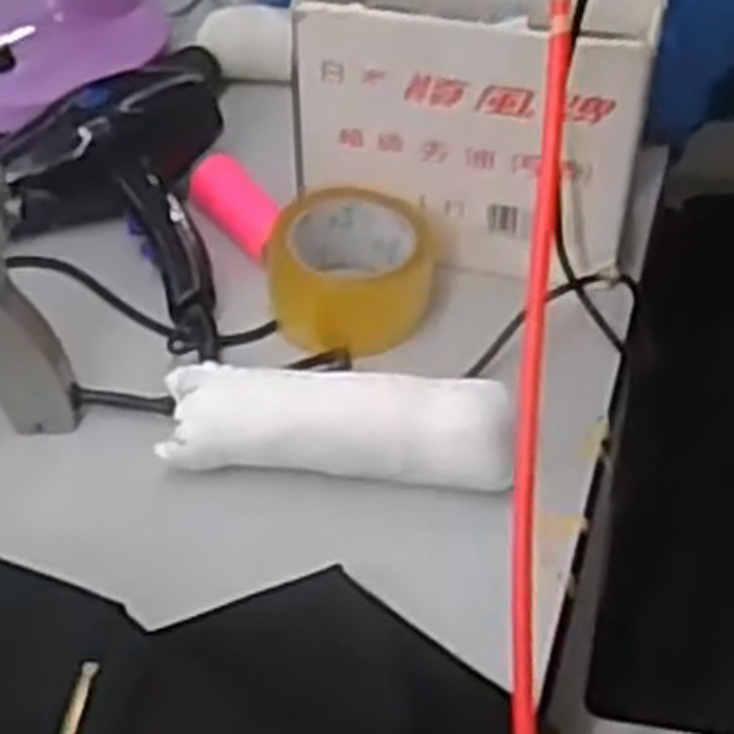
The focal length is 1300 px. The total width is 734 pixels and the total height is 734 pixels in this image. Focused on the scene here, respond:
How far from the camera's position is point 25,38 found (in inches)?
41.79

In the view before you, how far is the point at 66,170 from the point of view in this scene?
3.036 ft

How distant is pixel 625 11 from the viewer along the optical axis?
85.7 cm

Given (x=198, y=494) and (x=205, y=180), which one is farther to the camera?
(x=205, y=180)

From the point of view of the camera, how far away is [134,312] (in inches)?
34.06

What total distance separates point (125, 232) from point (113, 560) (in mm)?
286

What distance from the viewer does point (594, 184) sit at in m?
0.83

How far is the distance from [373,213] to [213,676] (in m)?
0.39

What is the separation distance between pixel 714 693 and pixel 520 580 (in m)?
0.39

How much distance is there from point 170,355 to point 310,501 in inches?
6.31

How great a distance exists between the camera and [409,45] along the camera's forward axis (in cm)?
80.3

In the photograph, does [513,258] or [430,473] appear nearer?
[430,473]

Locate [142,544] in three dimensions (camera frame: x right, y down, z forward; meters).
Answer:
(-0.125, 0.099, 0.720)

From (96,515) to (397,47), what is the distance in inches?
13.29

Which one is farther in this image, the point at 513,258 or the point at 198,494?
the point at 513,258

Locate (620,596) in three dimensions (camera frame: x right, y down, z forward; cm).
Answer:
(17.9, 16.3, 91.5)

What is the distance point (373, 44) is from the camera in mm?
810

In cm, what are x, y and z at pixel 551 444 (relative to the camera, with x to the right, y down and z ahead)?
(11.1, 4.7, 78.3)

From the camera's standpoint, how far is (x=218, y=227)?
3.006 feet

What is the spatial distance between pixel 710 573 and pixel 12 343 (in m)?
0.50

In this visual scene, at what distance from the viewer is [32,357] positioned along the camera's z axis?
0.77 meters
